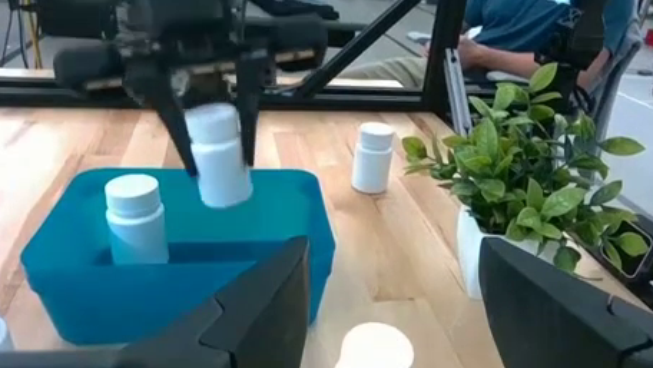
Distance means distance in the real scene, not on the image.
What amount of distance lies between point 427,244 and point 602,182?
0.163 metres

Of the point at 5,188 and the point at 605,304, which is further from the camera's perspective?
the point at 5,188

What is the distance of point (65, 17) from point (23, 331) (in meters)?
0.852

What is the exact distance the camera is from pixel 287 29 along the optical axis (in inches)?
13.20

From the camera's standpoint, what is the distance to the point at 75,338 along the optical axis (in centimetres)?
30.6

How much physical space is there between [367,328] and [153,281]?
5.44 inches

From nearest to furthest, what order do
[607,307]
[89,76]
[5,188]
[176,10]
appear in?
[607,307]
[176,10]
[89,76]
[5,188]

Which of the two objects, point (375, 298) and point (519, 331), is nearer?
point (519, 331)

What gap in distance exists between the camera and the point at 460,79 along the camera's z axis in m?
0.707

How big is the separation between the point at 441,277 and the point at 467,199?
90 millimetres

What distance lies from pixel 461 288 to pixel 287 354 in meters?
0.326

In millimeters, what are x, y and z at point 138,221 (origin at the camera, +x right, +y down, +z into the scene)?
(-128, 25, 324)

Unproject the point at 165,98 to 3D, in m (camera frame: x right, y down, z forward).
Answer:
(-0.112, -0.060, 0.329)

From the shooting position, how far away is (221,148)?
1.088ft

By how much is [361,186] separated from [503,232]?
0.209 metres

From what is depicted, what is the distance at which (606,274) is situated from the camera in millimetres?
410

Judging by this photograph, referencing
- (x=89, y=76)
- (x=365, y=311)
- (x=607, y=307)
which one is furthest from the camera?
(x=365, y=311)

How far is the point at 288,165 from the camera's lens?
0.555 m

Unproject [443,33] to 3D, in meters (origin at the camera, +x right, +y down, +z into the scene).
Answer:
(0.180, -0.231, 0.700)

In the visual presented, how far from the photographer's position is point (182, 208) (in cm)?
40.8

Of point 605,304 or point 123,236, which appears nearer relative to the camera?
point 605,304

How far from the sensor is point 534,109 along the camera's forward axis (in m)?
0.332

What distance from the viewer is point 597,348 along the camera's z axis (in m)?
0.061
